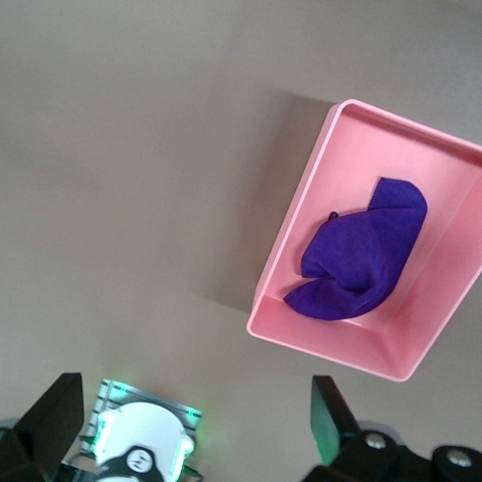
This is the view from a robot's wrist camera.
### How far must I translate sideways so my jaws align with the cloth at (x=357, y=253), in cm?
Right by 19.5 cm.

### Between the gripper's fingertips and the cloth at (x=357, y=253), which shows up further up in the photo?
The cloth at (x=357, y=253).

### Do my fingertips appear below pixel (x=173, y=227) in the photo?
Yes.

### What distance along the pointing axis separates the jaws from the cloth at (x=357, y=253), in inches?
14.8 in.

